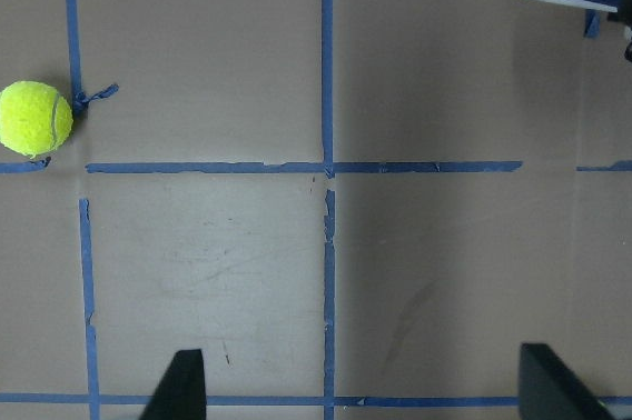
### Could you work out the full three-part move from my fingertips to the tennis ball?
10.3 in to the left, then 2.8 in up, then 11.4 in forward

